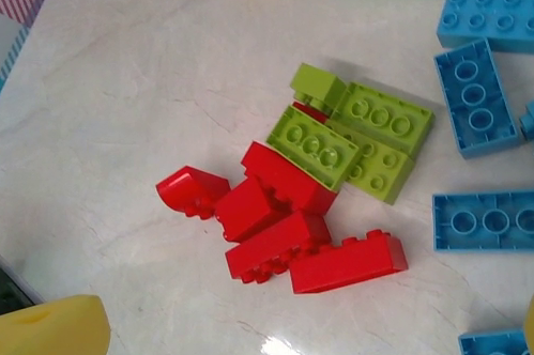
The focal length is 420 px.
Query: How far apart are the jaw tips and the lime green bricks seen at (362, 139)? Use mm.
Result: Roughly 185 mm.
Query: How far left or right of the fingertips is the red bricks seen at (281, 219)? Use mm.
Result: 20 mm left, roughly.
Query: How far apart sideways are the gripper tips and the light blue bricks seen at (501, 219), and in what direction? Use mm.
Result: My estimate is 99 mm right.
Query: Approach-axis distance from fingertips to the light blue bricks seen at (501, 219), please. Use mm.
Result: 115 mm along the approach axis.
Query: how far do I still have to push forward to be even with the red bricks seen at (281, 219)
Use mm.
Result: 168 mm in the pointing direction.
